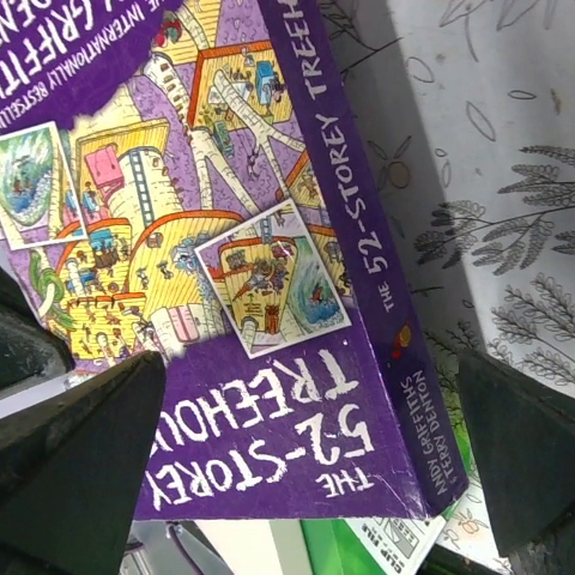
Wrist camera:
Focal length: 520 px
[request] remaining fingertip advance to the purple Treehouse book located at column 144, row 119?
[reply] 5 cm.
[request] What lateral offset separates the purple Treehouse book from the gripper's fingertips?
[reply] Left 5 cm.
